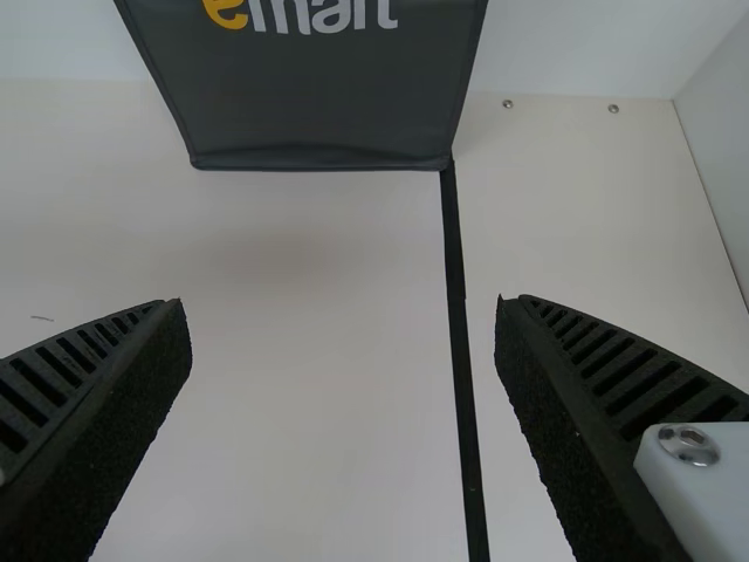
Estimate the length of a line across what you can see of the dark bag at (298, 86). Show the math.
Actual span ~ 29.0 cm
Edges: (157, 86), (467, 86)
Span in pixels = 467 - 157 = 310 px
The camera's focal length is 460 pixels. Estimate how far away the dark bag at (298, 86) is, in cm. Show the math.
Distance from the camera = focal length * actual span / span in pixels = 460 * 29.0 / 310 = 43.0 cm
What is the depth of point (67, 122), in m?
0.546
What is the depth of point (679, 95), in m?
0.600
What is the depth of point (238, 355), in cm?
43.6
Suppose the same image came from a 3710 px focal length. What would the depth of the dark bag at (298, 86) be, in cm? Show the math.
Distance from the camera = focal length * actual span / span in pixels = 3710 * 29.0 / 310 = 347.1 cm
